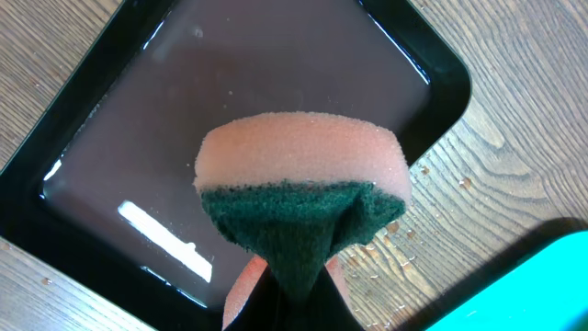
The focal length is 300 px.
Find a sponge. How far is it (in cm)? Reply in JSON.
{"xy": [303, 180], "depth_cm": 6.6}
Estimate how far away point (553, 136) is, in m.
0.236
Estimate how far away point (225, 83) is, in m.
0.208
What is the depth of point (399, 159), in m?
0.078
